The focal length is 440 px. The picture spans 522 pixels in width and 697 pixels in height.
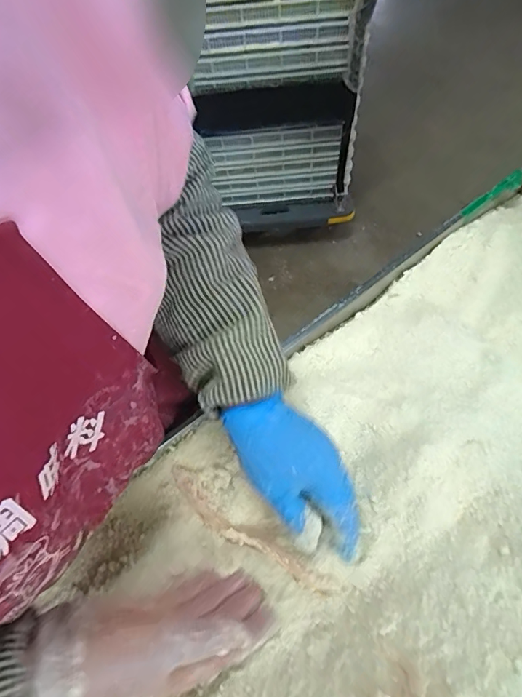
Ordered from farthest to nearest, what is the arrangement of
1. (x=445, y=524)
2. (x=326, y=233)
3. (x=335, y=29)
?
(x=326, y=233), (x=335, y=29), (x=445, y=524)

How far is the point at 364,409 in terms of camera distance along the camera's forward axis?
45.6 centimetres

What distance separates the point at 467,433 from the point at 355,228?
1.527 metres

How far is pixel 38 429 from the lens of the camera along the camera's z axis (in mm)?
224

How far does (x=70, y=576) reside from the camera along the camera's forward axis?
15.68 inches

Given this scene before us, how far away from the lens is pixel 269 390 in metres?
0.347

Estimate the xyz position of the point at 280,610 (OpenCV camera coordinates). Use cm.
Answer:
(1.6, 22.4, 37.3)

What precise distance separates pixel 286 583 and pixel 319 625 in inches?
1.65

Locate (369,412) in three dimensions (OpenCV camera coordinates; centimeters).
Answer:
(11.3, 6.6, 45.4)

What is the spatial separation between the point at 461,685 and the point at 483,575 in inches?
3.30

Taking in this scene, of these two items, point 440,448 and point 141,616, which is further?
point 440,448

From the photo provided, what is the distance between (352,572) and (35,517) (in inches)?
11.11

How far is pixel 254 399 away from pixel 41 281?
7.20 inches

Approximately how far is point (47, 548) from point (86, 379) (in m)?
0.098

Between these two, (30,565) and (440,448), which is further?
(440,448)

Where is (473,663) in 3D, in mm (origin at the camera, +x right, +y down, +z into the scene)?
(167, 248, 342)

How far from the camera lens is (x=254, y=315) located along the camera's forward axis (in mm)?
354

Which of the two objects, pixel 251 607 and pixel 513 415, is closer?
pixel 251 607

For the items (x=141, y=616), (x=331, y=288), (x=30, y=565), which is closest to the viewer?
(x=30, y=565)

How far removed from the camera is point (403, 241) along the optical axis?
175.6 cm

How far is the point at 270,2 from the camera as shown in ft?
3.690

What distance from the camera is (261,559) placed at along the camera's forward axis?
15.85 inches

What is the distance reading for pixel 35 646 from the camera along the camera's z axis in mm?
269
